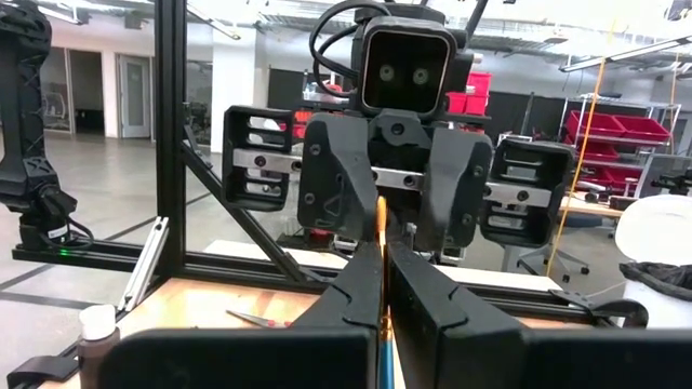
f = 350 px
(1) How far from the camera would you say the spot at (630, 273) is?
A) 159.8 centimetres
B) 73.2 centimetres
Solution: A
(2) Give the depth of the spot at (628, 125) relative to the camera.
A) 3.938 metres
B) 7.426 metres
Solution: A
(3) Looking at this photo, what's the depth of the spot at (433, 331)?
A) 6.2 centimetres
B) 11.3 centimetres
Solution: A
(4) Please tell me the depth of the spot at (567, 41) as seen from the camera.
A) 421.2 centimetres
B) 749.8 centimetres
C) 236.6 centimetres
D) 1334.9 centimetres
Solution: A
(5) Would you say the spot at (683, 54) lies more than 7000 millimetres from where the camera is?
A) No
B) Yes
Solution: A
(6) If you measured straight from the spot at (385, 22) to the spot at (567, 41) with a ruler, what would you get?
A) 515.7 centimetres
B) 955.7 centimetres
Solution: A
